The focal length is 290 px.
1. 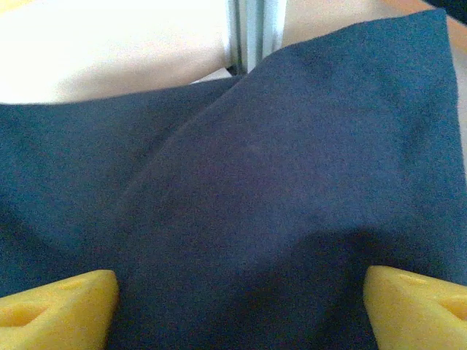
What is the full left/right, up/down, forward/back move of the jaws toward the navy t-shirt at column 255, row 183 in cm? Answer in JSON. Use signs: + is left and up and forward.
{"left_cm": -0.6, "up_cm": 2.5, "forward_cm": 2.3}
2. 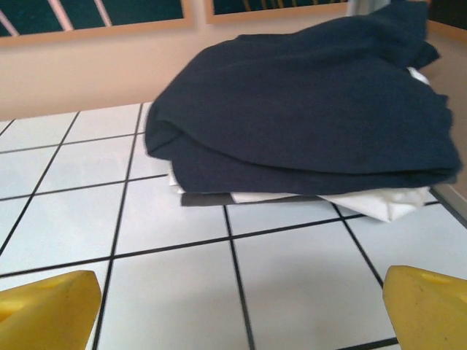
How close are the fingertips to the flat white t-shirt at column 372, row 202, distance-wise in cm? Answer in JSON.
{"estimate_cm": 16.7}
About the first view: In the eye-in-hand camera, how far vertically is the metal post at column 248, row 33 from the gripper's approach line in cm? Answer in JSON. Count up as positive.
{"up_cm": 7.4}
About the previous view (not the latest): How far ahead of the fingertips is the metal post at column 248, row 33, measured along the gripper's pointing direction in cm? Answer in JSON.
{"estimate_cm": 21.8}
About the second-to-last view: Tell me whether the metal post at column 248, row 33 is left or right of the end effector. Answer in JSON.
{"estimate": "right"}
